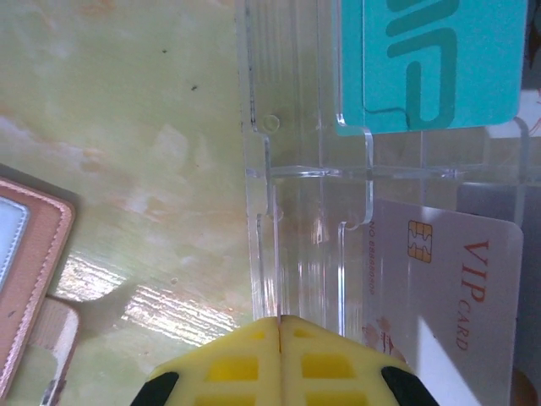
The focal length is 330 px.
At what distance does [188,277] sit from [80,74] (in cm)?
8.9

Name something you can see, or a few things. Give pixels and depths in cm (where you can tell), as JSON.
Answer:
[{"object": "white VIP card", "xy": [456, 288], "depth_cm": 8.5}, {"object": "clear acrylic stand", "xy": [295, 127]}]

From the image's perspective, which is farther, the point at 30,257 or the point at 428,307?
the point at 30,257

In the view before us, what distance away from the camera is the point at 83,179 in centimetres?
12.8

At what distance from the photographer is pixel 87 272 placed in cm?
13.4

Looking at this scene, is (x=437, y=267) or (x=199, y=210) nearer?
(x=437, y=267)

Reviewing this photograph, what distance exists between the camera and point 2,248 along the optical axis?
0.411ft

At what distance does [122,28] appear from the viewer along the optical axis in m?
0.121

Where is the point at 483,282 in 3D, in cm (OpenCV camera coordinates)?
(5.1, 1.9, 7.8)

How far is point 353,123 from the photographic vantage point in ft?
0.344

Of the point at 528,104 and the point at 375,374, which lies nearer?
the point at 375,374

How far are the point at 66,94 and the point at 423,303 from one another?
0.143 metres

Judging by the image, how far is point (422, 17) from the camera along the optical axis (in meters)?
0.082

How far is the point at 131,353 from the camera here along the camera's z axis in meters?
0.142

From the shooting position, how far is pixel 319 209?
14.0 cm

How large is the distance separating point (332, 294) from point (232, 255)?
4.7 centimetres

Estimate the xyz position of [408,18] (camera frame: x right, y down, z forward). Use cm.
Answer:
(3.5, -4.8, 8.5)

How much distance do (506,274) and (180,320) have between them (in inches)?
4.76
